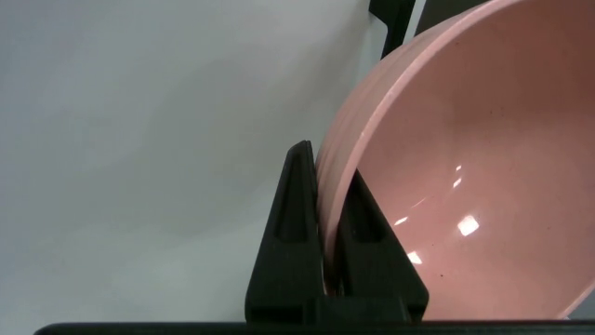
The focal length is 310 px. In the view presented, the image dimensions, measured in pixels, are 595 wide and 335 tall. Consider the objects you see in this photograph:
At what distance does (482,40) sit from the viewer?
0.123m

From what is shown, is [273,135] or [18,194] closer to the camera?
[18,194]

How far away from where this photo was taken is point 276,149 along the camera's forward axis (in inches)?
8.30

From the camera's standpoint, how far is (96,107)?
134mm

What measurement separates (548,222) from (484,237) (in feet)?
0.102

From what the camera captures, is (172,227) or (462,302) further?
(172,227)

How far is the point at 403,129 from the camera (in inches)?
6.03

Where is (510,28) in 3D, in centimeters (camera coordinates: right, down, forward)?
(8.3, -5.6, 11.7)

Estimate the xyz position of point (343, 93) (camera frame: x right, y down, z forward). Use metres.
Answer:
(0.031, -0.053, 0.204)

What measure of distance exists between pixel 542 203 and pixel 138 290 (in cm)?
29.0

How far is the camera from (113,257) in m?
0.209

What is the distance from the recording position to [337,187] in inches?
3.31

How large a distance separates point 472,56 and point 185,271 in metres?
0.259

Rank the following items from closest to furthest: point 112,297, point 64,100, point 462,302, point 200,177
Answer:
point 64,100 → point 462,302 → point 200,177 → point 112,297

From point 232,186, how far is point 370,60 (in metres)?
0.125

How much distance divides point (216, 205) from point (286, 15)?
0.136 m

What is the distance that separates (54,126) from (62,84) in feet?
0.070

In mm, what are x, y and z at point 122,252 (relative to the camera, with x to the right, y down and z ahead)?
(-121, 55, 210)

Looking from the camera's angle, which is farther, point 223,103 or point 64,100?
point 223,103

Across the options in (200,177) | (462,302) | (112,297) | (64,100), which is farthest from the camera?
(112,297)

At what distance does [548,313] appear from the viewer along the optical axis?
15.2 cm

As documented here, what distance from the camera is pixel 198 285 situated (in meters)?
0.294

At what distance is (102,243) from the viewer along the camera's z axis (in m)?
0.195
